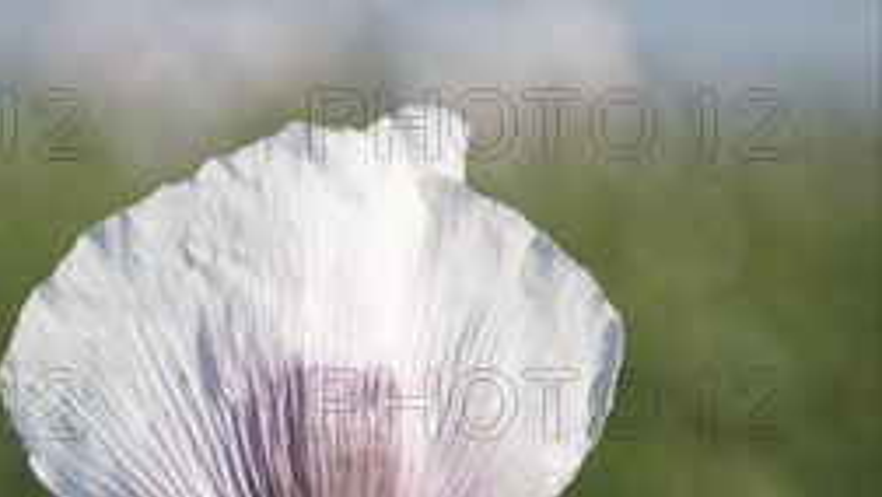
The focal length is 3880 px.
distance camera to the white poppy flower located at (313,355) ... 522mm
